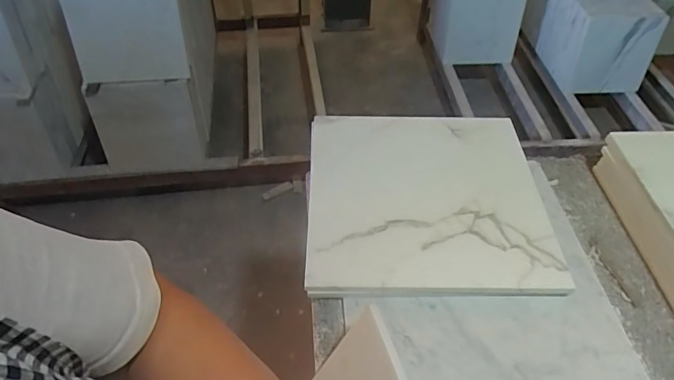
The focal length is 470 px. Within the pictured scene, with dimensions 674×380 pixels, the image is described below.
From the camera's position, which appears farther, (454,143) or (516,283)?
(454,143)

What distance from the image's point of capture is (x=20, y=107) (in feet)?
4.564

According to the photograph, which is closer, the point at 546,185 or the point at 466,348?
the point at 466,348

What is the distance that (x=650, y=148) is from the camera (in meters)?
0.599

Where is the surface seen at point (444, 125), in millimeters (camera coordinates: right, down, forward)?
(162, -97, 707)

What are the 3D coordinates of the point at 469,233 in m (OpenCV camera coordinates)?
(0.162, 0.052, 0.570)

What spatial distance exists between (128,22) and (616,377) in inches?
55.35

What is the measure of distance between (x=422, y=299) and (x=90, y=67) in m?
1.364

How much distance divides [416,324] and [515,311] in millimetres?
113

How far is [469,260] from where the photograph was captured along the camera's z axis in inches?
21.40

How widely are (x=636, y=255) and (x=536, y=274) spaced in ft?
0.501

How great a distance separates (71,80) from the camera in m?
1.576

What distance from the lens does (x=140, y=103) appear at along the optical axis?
4.651 ft

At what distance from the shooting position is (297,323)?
140.0cm

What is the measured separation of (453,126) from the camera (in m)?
0.713

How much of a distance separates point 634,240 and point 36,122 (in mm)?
1603

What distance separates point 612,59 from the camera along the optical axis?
5.423 ft

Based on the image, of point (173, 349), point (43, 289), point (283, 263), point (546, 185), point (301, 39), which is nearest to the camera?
point (43, 289)

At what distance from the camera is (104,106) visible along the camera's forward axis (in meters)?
1.399

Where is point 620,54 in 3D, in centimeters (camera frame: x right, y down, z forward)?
(99.4, -47.5, 164.6)

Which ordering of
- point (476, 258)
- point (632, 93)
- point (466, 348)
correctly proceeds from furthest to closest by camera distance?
point (632, 93)
point (476, 258)
point (466, 348)

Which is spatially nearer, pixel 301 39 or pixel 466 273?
pixel 466 273

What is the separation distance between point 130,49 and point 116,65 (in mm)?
86
